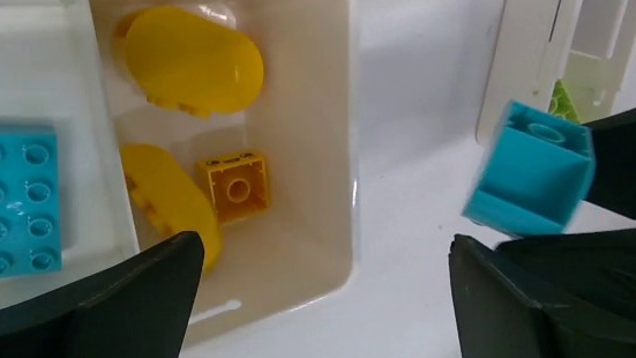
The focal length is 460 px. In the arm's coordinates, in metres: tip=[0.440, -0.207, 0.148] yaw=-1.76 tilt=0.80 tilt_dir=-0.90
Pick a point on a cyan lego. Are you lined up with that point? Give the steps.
Cyan lego: at (10, 159)
Where the gripper would land if lowered straight down: (210, 173)
Offset right in the picture ~ -0.082 m
Offset up in the picture ~ 0.019 m
Picture right, in the arm's axes = (cos(yaw), sin(yaw)) = (cos(-1.76), sin(-1.76)) = (-0.188, -0.982)
Picture up, in the arm's axes = (-sin(yaw), cos(yaw)) = (0.982, -0.188)
Move = offset right * picture right + offset up * picture up = -0.082 * (-0.188, -0.982) + 0.019 * (0.982, -0.188) = (0.034, 0.077) m
Target = tip + move = (0.440, -0.207) + (0.034, 0.077) = (0.474, -0.130) m
Distance to move = sqrt(0.034**2 + 0.077**2) = 0.084 m
Lined up (within 0.02 m)? 0.084 >= 0.02, so no
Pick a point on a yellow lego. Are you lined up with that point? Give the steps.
Yellow lego: at (163, 189)
Where the gripper would land if lowered straight down: (210, 173)
Offset right in the picture ~ -0.029 m
Offset up in the picture ~ 0.001 m
Picture right, in the arm's axes = (cos(yaw), sin(yaw)) = (cos(-1.76), sin(-1.76)) = (-0.188, -0.982)
Picture up, in the arm's axes = (-sin(yaw), cos(yaw)) = (0.982, -0.188)
Move = offset right * picture right + offset up * picture up = -0.029 * (-0.188, -0.982) + 0.001 * (0.982, -0.188) = (0.006, 0.028) m
Target = tip + move = (0.440, -0.207) + (0.006, 0.028) = (0.446, -0.179) m
Distance to move = sqrt(0.006**2 + 0.028**2) = 0.029 m
Lined up (within 0.02 m)? 0.029 >= 0.02, so no
